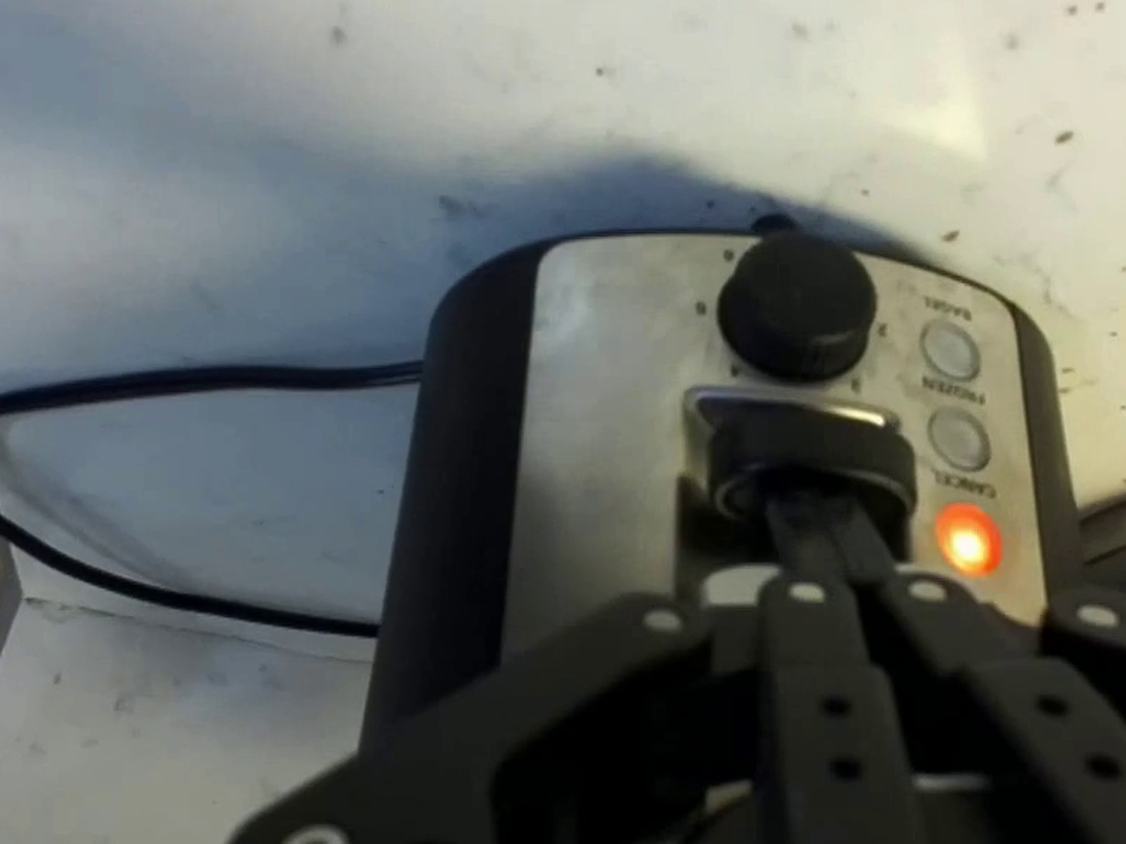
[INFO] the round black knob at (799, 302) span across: 1 in
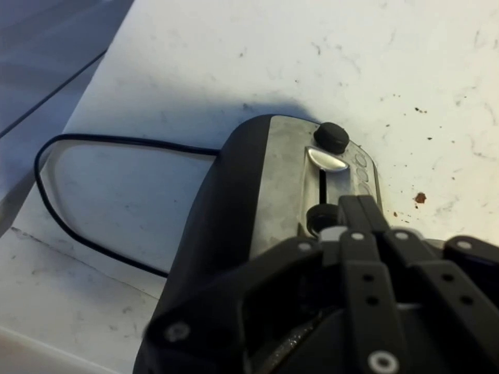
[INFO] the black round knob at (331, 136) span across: 1 in
